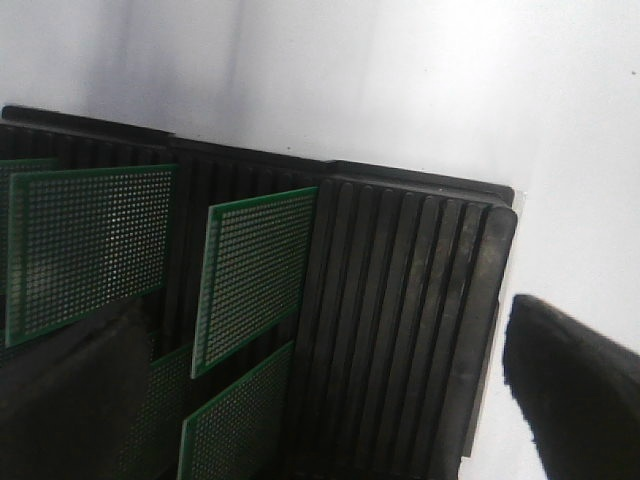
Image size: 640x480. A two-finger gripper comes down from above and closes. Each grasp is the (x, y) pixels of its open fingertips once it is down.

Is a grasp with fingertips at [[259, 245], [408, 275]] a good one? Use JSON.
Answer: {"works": false, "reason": "misses"}

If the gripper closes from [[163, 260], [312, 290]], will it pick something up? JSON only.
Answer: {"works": true}

